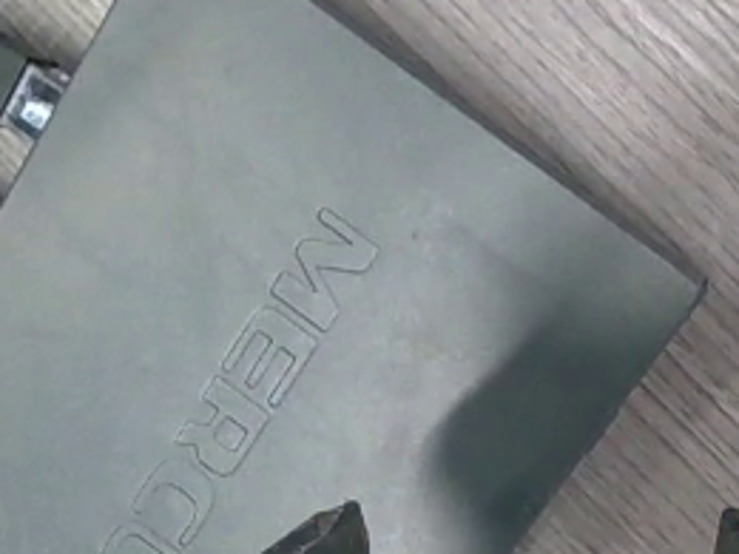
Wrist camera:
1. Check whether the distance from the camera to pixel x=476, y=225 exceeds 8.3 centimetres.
Yes.
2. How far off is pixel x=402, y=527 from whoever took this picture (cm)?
I'd estimate 17.6 centimetres.
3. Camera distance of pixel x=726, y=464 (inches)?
Approximately 7.2 inches.
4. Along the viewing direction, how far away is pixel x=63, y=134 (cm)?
Its depth is about 18.9 centimetres.
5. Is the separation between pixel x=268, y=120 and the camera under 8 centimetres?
No.
